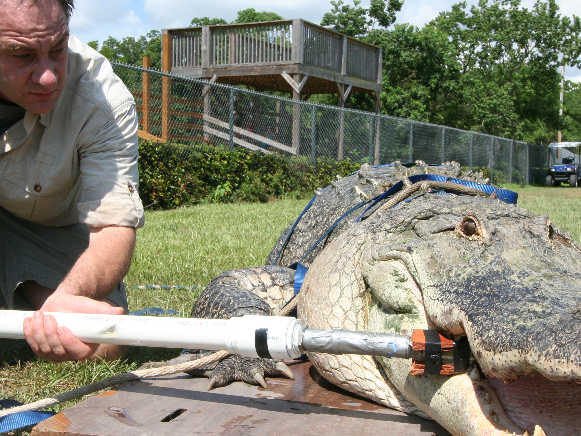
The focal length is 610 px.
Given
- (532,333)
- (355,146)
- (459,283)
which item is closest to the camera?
(532,333)

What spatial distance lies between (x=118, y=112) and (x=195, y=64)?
1346cm

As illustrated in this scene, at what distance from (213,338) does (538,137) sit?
3394 centimetres

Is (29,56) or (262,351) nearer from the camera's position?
(262,351)

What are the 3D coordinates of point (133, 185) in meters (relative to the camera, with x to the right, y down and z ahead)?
(-0.62, -0.13, 2.43)

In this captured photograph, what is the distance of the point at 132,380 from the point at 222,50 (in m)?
13.9

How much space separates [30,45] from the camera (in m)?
2.06

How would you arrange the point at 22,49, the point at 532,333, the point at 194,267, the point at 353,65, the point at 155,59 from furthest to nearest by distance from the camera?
the point at 155,59 → the point at 353,65 → the point at 194,267 → the point at 22,49 → the point at 532,333

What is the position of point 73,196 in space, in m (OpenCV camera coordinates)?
(-0.98, -0.10, 2.79)

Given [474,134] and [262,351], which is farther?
[474,134]

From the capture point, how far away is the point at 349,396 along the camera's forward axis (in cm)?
191

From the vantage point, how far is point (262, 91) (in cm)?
1932

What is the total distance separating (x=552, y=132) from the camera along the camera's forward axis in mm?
36696

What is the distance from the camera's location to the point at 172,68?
612 inches

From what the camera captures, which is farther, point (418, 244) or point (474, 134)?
point (474, 134)

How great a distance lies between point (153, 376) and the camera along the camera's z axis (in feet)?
6.67

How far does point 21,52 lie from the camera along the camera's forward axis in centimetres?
207

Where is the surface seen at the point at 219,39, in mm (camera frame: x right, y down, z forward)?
(-1725, -4309, 14976)

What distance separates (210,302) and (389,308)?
100 centimetres

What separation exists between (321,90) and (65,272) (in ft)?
54.8

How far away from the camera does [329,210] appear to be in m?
3.22

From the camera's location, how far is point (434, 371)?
143 cm

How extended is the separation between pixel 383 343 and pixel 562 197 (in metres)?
16.1
